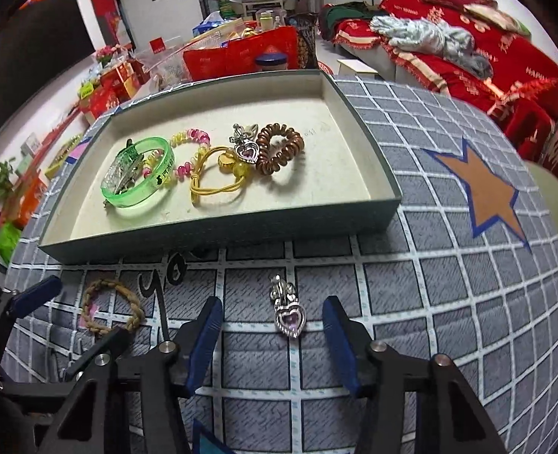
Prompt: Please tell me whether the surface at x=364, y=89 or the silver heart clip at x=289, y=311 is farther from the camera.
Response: the surface at x=364, y=89

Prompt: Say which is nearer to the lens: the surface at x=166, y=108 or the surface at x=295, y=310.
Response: the surface at x=295, y=310

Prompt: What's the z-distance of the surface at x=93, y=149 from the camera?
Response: 20.6 centimeters

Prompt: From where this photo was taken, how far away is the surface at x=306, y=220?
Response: 12.9 centimeters

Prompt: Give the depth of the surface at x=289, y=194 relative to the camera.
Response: 16.6 centimeters

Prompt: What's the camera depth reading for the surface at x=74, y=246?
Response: 12.4 centimeters

